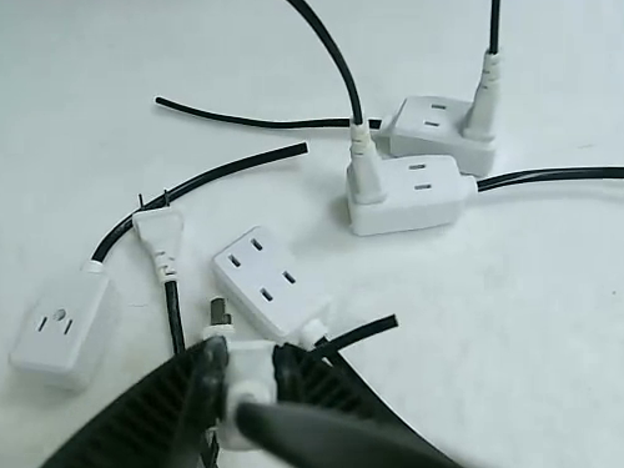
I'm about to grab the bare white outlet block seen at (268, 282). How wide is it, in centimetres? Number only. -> 3.0
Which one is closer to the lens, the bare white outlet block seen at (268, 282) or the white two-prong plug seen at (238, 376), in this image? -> white two-prong plug
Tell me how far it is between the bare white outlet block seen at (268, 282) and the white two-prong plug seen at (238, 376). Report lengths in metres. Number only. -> 0.114
